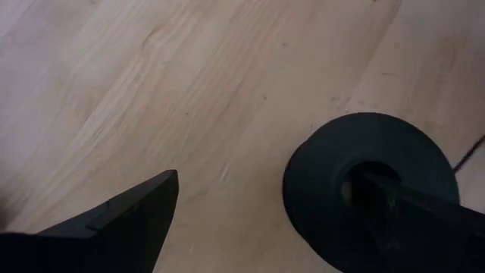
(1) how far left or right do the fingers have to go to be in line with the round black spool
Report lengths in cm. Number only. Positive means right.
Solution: 4.8
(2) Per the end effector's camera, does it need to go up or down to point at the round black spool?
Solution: up
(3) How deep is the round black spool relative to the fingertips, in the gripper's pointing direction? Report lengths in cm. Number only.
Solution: 0.9
